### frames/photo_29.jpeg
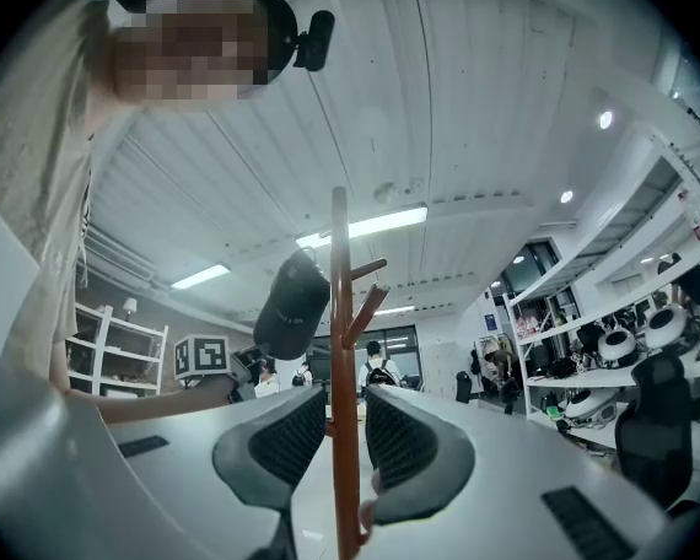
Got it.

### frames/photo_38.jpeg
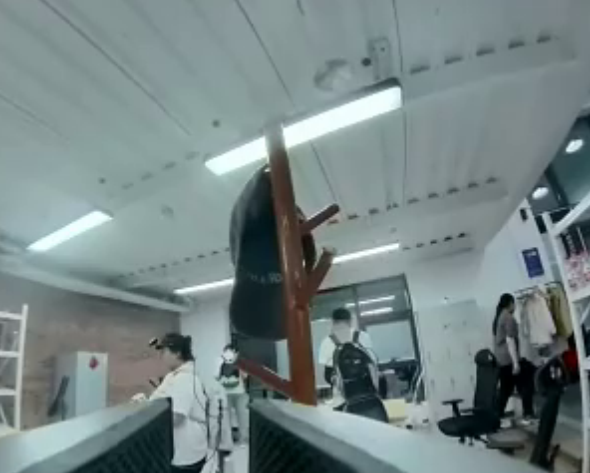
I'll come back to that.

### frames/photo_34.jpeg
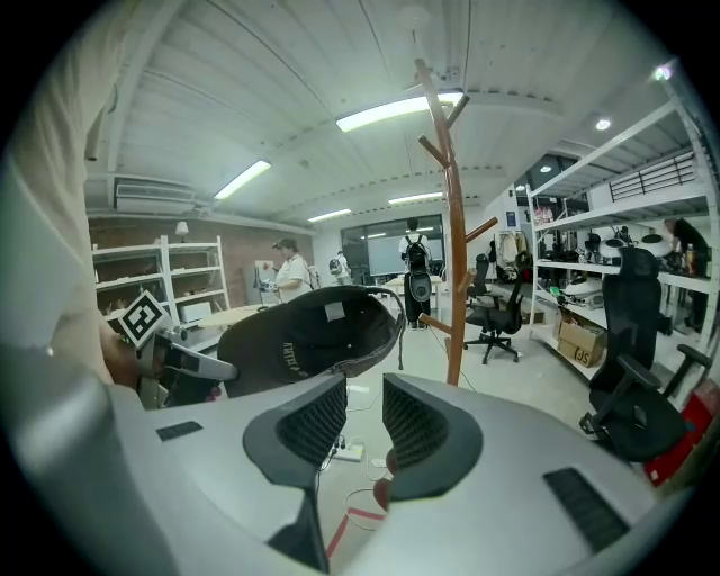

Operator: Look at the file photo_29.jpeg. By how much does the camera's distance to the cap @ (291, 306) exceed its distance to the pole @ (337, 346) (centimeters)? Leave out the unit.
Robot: 22
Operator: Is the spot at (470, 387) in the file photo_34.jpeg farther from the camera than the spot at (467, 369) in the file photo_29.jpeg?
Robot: No
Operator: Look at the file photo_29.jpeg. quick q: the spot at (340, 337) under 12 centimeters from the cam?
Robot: No
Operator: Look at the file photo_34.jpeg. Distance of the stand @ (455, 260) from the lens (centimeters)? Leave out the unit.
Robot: 35
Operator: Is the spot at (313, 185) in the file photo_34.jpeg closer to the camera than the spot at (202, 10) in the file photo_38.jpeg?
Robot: No
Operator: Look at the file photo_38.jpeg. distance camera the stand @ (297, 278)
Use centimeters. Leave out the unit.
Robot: 39
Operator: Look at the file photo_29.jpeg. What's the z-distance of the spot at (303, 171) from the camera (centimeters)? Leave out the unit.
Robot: 144
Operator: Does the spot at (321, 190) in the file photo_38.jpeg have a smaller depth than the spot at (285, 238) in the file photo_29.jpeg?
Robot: No
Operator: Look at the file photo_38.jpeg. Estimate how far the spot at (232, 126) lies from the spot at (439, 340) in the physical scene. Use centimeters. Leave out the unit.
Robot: 413
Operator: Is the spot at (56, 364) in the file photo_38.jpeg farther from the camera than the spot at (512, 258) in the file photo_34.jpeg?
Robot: No
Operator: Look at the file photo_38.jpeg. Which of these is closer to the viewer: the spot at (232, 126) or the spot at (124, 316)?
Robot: spot at (232, 126)
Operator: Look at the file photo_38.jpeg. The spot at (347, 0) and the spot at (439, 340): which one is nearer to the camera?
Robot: spot at (347, 0)
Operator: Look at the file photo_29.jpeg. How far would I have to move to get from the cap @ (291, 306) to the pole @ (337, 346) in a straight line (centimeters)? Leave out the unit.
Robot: 25
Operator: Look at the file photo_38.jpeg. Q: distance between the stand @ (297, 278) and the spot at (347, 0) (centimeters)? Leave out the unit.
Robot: 159
